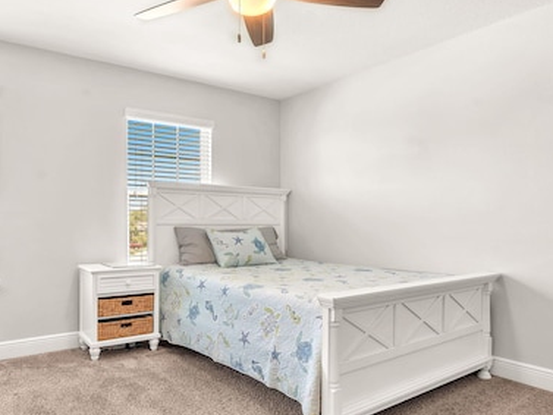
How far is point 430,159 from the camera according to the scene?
145 inches

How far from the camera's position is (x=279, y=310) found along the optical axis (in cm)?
251

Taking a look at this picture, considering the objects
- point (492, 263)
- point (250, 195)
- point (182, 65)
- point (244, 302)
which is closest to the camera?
point (244, 302)

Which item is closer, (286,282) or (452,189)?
(286,282)

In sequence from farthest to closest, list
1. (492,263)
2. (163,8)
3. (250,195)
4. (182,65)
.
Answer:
(250,195) → (182,65) → (492,263) → (163,8)

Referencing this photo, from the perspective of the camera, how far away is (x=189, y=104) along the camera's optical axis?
4342 millimetres

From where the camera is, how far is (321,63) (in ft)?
13.1

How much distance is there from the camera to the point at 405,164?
12.6 ft

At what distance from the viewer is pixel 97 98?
3732 millimetres

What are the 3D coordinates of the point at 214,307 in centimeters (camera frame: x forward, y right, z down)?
(306, -44, 70)

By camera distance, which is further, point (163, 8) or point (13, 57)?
point (13, 57)

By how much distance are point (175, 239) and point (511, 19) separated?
10.0 ft

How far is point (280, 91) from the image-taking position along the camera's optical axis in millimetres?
4775

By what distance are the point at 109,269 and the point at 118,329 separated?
0.48 m

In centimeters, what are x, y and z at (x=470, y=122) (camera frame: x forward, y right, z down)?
(347, 140, -62)

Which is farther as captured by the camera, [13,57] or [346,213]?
[346,213]

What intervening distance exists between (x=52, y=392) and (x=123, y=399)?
0.48 meters

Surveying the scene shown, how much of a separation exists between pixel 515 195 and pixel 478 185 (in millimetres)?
259

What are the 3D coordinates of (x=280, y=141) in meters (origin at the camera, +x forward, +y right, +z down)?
(5.08, 0.03, -0.74)

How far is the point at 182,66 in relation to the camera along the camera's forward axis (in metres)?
3.94

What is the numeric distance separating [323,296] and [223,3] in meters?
1.97

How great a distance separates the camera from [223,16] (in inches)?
121

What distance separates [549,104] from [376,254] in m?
1.67
